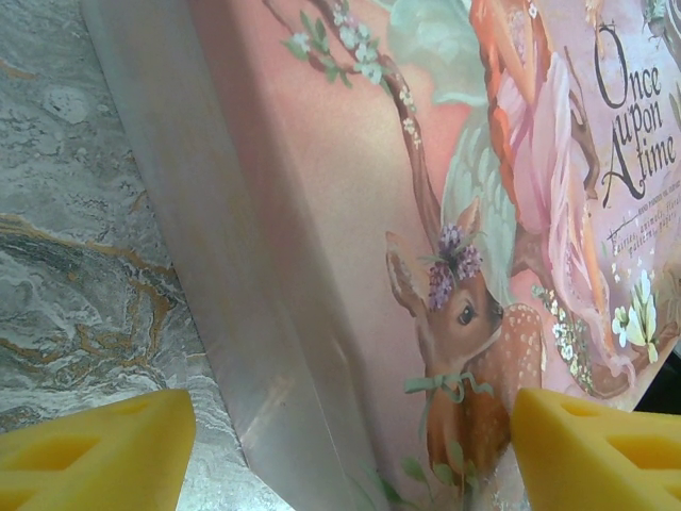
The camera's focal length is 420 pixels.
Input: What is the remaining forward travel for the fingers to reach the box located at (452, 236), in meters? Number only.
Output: 0.007
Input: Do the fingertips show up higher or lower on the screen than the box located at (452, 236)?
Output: lower
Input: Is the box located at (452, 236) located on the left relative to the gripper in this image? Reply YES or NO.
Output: NO
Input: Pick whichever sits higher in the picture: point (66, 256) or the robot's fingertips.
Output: point (66, 256)
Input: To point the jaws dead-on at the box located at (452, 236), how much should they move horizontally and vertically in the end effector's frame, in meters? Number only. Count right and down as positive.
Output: (0.020, -0.040)
